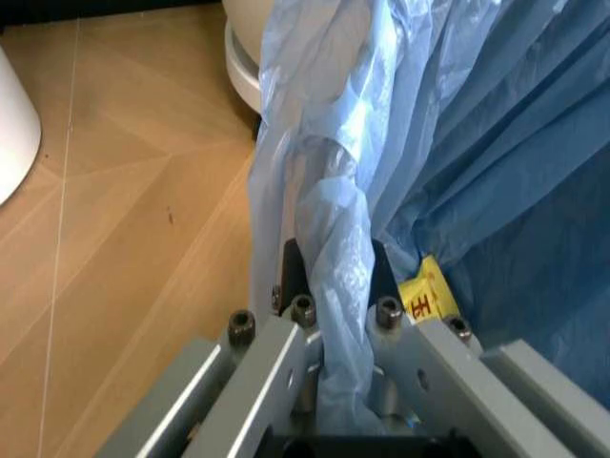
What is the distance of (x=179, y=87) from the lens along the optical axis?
0.746 meters

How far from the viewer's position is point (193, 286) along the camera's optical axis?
53.3 cm

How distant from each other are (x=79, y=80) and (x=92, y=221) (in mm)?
331

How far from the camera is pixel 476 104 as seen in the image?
188 millimetres

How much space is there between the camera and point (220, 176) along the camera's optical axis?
639 millimetres

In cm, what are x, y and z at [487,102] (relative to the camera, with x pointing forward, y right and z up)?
(19.0, 11.4, 6.0)

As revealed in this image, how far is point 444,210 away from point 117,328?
0.493 meters

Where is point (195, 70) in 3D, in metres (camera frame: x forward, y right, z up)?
(0.779, -0.270, 0.305)

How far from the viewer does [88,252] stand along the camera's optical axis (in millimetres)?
544

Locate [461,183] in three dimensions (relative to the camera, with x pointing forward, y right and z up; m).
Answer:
(0.232, 0.120, 0.027)

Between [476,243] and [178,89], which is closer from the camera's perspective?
[476,243]

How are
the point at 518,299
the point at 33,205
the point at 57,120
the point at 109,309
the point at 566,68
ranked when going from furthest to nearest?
1. the point at 57,120
2. the point at 33,205
3. the point at 109,309
4. the point at 518,299
5. the point at 566,68

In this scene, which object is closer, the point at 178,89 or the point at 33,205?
the point at 33,205

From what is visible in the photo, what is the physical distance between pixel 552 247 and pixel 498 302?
2.12 inches

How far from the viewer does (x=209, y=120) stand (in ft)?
2.314

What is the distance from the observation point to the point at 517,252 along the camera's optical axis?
0.229 metres

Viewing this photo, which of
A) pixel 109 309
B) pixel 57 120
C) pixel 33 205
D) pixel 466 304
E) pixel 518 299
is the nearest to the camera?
pixel 518 299

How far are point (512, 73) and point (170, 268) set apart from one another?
52.3 centimetres

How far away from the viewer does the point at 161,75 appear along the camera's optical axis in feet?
2.492

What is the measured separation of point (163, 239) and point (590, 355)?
1.890 feet

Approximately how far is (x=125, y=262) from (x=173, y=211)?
0.109m

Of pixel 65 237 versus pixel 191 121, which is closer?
pixel 65 237

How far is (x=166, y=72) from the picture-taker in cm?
76.6
